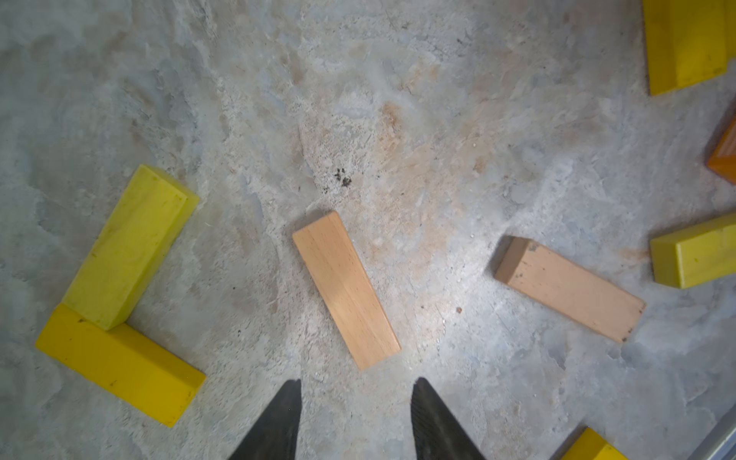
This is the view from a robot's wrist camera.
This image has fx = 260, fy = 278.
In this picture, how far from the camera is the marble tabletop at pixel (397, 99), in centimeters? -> 14.6 cm.
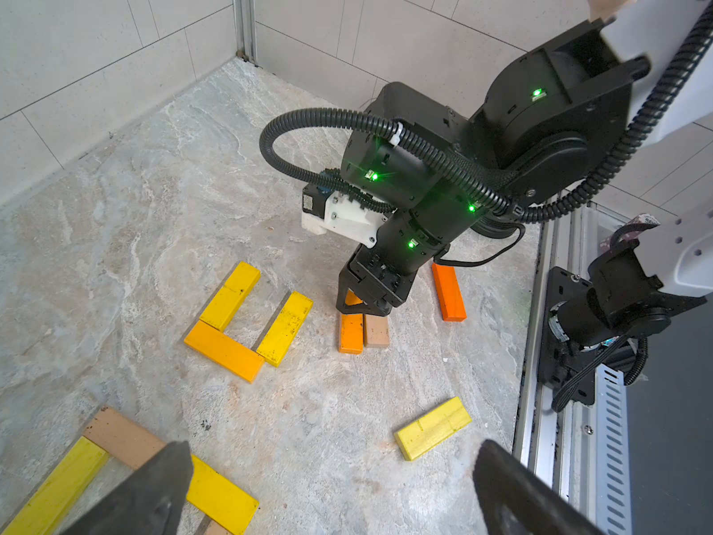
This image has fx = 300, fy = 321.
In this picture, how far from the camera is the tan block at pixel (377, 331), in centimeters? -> 38.4 cm.
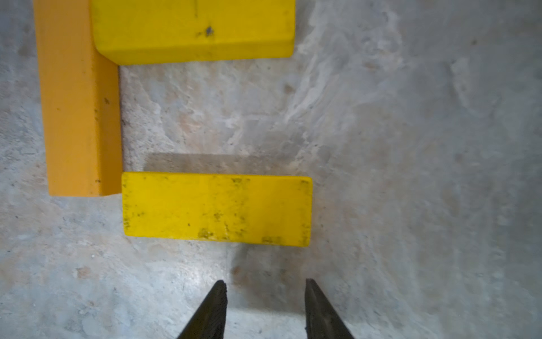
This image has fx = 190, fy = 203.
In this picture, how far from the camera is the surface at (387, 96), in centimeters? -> 9.4 cm.
